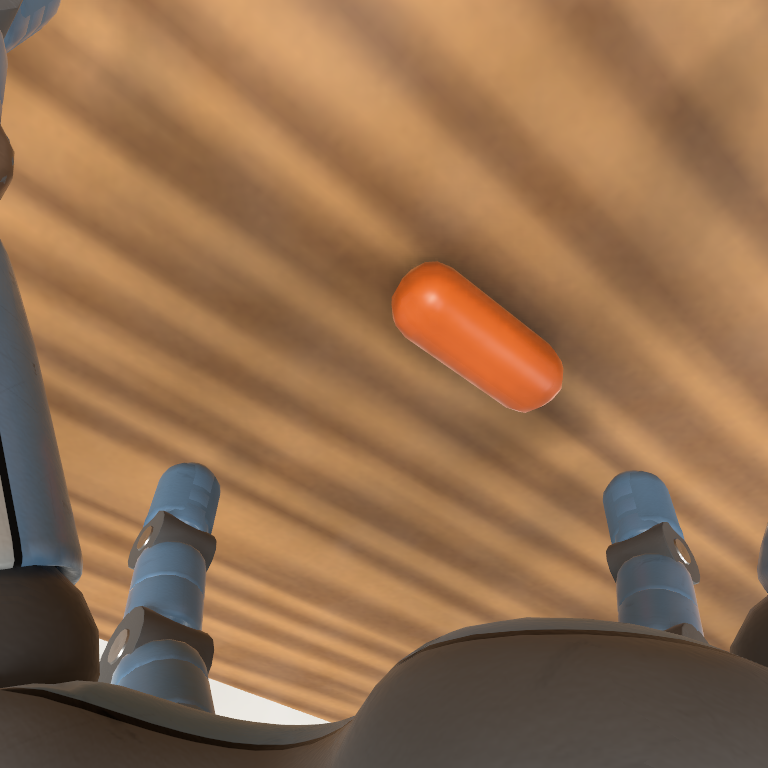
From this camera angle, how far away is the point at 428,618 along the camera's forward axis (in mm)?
372

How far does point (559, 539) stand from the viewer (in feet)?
1.030

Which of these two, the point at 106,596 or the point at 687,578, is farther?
the point at 106,596

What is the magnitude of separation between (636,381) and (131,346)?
0.639ft

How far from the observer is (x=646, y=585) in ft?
0.572

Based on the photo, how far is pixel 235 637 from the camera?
1.300ft

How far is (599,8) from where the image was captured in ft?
0.523

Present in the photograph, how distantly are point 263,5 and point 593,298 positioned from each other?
13.6cm

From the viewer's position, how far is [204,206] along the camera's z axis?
20.0 centimetres

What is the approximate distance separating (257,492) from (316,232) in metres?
0.142

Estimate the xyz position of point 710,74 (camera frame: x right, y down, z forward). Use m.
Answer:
(0.088, -0.083, 0.169)

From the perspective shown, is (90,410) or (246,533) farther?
(246,533)

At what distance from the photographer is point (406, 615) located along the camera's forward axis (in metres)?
0.370

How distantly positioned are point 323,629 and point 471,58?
32.8cm

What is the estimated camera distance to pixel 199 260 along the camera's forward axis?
21.3 cm

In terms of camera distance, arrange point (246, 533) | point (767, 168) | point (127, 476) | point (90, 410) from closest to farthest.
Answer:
point (767, 168), point (90, 410), point (127, 476), point (246, 533)

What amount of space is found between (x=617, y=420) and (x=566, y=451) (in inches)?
1.02

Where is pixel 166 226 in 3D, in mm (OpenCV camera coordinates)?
(-71, -52, 205)

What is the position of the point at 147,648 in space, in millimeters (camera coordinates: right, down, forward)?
(-58, 64, 152)

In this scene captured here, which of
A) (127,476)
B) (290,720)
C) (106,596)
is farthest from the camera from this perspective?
(290,720)

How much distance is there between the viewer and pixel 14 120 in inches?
7.22

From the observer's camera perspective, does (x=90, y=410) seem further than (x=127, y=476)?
No

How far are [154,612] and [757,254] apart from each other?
213 millimetres
